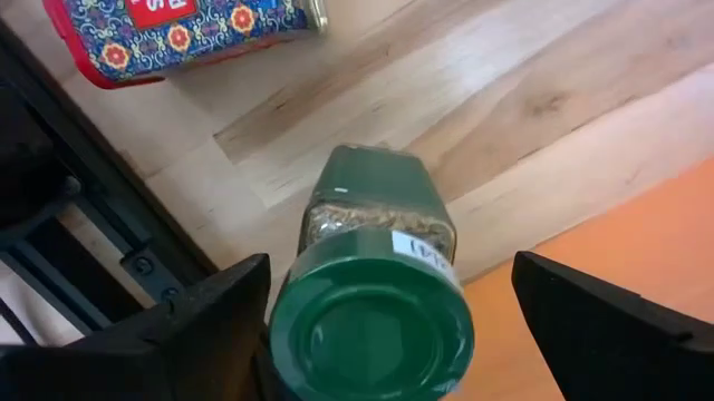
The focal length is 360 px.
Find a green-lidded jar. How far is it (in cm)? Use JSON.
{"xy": [373, 326], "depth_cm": 7.2}
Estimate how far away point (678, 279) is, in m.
0.188
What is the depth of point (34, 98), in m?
0.149
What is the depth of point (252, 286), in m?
0.092
